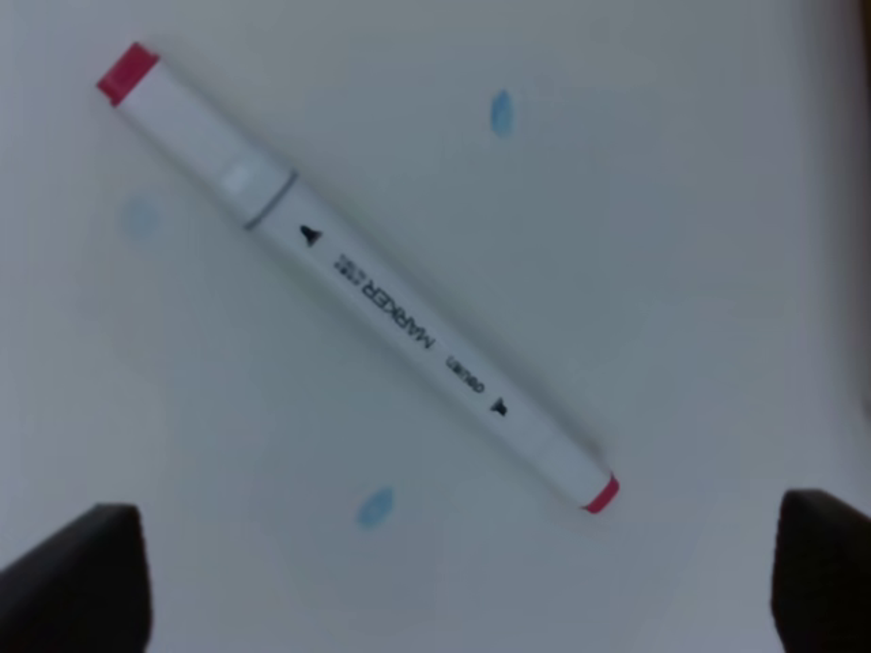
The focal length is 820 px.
(1) Estimate the distance between the fingertips and the marker. In centimetres, please.
Solution: 9.4 centimeters
